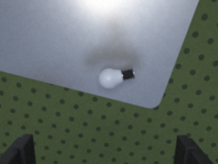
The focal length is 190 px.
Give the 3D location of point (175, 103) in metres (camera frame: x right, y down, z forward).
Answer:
(0.104, 0.034, 0.290)

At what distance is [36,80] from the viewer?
287 mm

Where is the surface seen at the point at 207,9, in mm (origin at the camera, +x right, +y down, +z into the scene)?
(129, -94, 253)

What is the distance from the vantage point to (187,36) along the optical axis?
0.263 metres

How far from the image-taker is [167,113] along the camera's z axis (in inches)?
11.61

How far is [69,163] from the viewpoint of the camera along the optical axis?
12.86 inches

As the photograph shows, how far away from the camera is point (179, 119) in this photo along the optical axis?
29.7 centimetres

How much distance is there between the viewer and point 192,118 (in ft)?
0.970

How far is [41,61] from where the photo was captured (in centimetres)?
27.7

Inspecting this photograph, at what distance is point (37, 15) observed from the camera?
26.0 centimetres

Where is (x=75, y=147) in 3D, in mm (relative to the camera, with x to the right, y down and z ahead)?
(-58, 113, 317)

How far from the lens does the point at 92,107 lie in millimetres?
296
